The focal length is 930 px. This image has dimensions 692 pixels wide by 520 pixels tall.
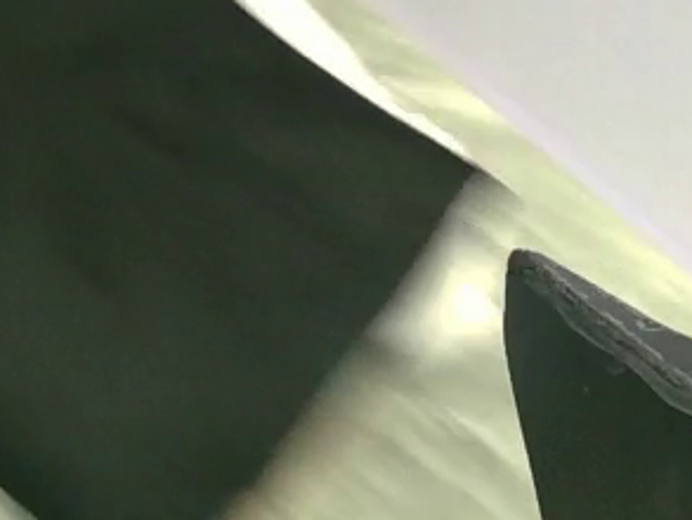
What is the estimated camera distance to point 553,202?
54.1 centimetres

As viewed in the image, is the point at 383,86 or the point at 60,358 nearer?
the point at 60,358

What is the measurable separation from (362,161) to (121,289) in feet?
0.386

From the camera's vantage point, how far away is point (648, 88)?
0.474m

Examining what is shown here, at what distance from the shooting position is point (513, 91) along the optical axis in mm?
537

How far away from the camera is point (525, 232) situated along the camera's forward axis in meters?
0.531

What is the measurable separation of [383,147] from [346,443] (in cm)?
15.2

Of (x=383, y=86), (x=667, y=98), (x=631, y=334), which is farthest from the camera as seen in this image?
(x=383, y=86)

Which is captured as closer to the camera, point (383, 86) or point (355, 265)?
point (355, 265)

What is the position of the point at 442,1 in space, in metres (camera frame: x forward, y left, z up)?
(0.515, -0.054, 0.146)

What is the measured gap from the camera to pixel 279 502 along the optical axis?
0.452m

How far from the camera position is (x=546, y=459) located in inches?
5.19

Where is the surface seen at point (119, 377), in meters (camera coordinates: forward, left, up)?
(0.357, 0.088, -0.045)

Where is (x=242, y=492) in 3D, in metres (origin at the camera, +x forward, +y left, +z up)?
(0.366, 0.041, -0.089)

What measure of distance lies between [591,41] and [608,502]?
400 mm

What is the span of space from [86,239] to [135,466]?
9.0cm

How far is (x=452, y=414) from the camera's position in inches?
19.31

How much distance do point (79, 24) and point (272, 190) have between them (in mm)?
112

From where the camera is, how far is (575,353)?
119mm

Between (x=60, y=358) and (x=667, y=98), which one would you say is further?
(x=667, y=98)

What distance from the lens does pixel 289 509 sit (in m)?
0.454

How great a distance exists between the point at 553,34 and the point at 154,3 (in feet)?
0.693

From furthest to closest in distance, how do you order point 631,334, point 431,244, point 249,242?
1. point 431,244
2. point 249,242
3. point 631,334
